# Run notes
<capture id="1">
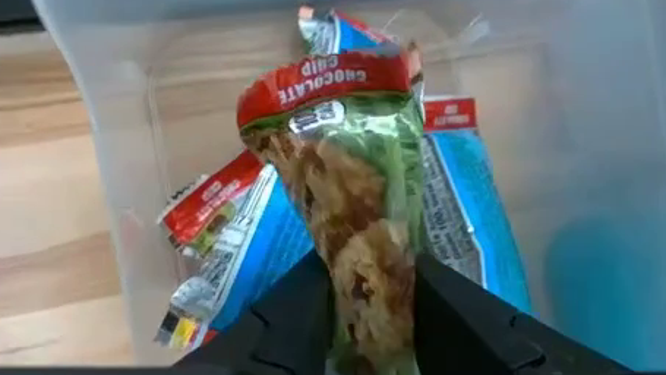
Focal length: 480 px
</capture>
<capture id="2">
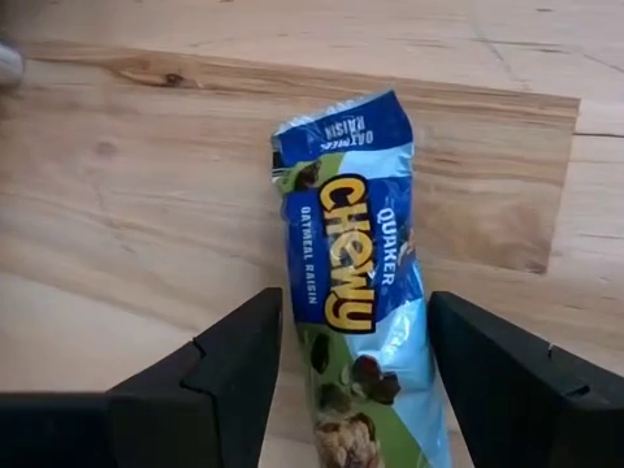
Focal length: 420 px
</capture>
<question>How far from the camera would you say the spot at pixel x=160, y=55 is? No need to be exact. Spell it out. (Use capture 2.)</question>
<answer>Five inches</answer>
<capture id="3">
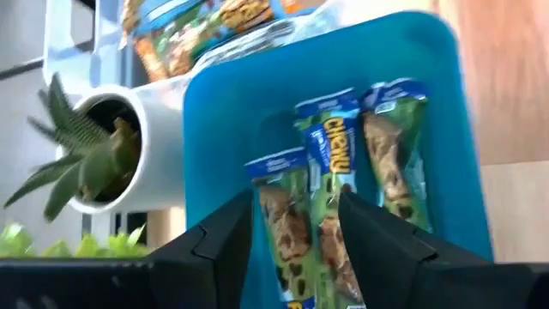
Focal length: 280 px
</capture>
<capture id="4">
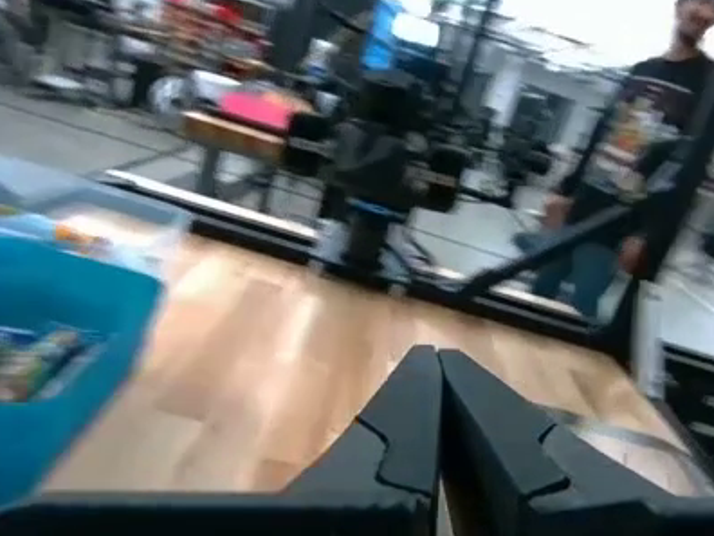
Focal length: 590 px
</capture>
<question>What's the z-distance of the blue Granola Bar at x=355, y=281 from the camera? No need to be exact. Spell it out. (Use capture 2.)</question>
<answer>Four inches</answer>
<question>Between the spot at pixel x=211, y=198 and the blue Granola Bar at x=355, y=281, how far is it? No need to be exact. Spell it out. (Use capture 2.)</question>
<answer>Two inches</answer>
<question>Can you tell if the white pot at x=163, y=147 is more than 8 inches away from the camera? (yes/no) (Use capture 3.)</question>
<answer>No</answer>
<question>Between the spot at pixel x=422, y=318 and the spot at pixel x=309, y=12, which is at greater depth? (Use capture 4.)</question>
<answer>The spot at pixel x=309, y=12</answer>
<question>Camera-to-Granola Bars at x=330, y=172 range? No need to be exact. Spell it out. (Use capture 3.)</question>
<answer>Six inches</answer>
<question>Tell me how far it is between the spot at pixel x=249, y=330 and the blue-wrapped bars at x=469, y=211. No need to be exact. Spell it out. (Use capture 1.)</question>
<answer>Four inches</answer>
